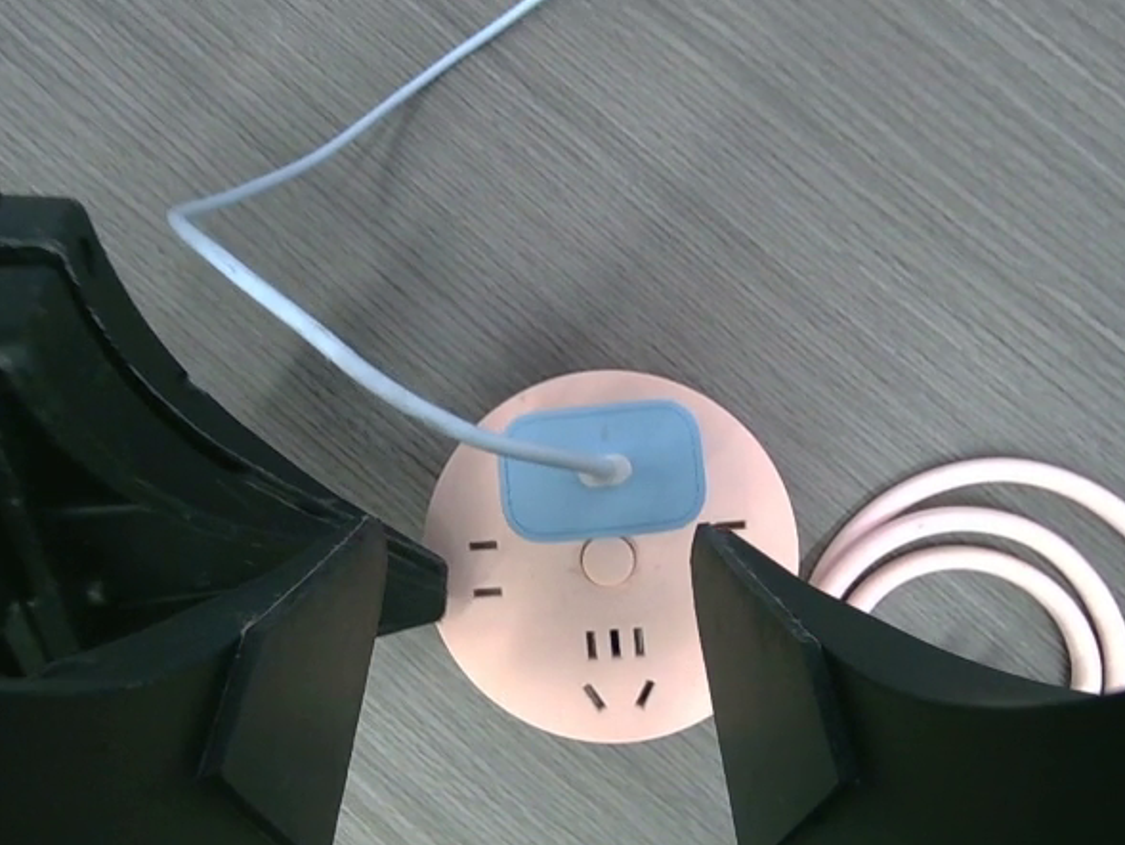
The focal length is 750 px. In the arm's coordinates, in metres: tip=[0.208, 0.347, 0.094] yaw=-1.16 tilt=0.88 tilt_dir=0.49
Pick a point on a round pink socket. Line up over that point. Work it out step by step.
Round pink socket: at (604, 626)
Going straight down, the gripper lands at: (538, 539)
Error right in the picture ≈ 0.013 m
Error up in the picture ≈ -0.028 m
Picture right, in the arm's axes = (cos(yaw), sin(yaw)) = (cos(-1.16), sin(-1.16)) = (0.399, -0.917)
Picture up, in the arm's axes = (-sin(yaw), cos(yaw)) = (0.917, 0.399)
Move = error right · picture right + error up · picture up = 0.013 · (0.399, -0.917) + (-0.028) · (0.917, 0.399) = (-0.020, -0.023) m
Target = tip + move = (0.208, 0.347) + (-0.020, -0.023) = (0.188, 0.324) m
Length of the move = √((-0.020)² + (-0.023)²) = 0.030 m
Lined up already (within 0.02 m)? 0.030 ≥ 0.02, so no
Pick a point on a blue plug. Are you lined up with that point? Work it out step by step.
Blue plug: at (600, 467)
Going straight down, the gripper lands at: (538, 539)
Error right in the picture ≈ 0.013 m
Error up in the picture ≈ 0.014 m
Picture right, in the arm's axes = (cos(yaw), sin(yaw)) = (cos(-1.16), sin(-1.16)) = (0.399, -0.917)
Picture up, in the arm's axes = (-sin(yaw), cos(yaw)) = (0.917, 0.399)
Move = error right · picture right + error up · picture up = 0.013 · (0.399, -0.917) + 0.014 · (0.917, 0.399) = (0.018, -0.006) m
Target = tip + move = (0.208, 0.347) + (0.018, -0.006) = (0.226, 0.341) m
Length of the move = √(0.018² + (-0.006)²) = 0.019 m
Lined up (within 0.02 m)? 0.019 < 0.02, so yes
